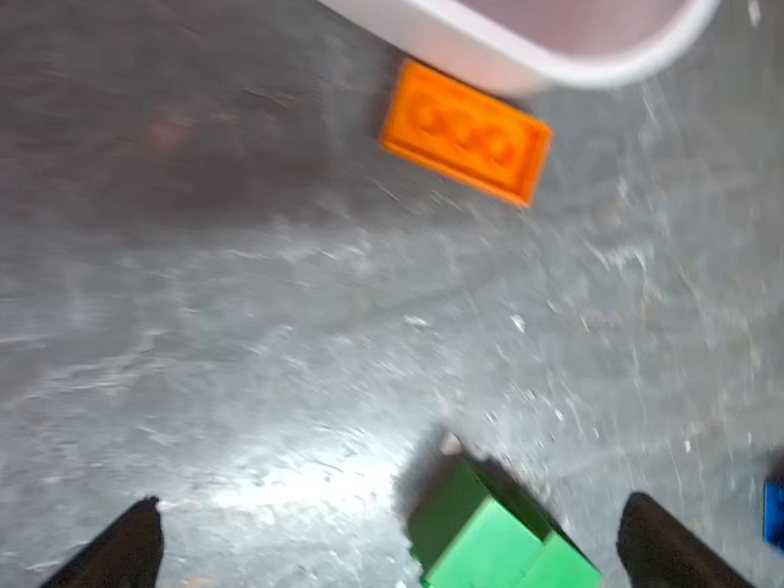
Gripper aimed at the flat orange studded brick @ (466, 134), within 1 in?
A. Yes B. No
B. No
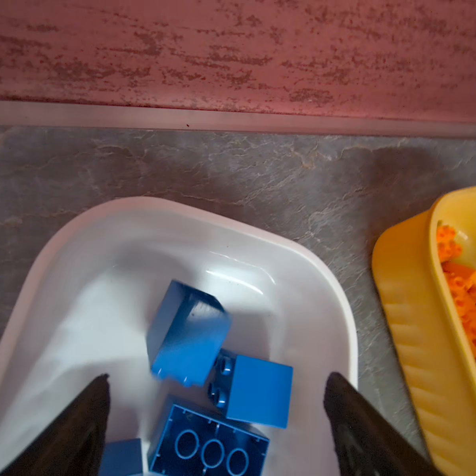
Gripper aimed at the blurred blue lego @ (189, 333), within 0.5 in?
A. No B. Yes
A. No
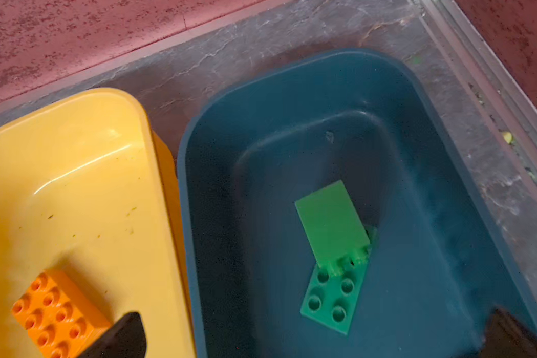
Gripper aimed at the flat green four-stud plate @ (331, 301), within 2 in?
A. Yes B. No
B. No
